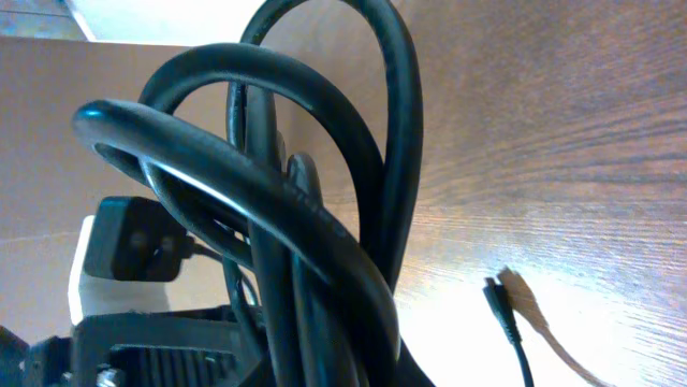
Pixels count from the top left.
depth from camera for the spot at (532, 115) 8.3 in
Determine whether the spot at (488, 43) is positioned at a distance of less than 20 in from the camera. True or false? true
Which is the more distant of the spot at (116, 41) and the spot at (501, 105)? the spot at (116, 41)
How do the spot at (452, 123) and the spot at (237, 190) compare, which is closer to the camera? the spot at (237, 190)
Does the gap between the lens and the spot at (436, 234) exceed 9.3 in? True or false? true
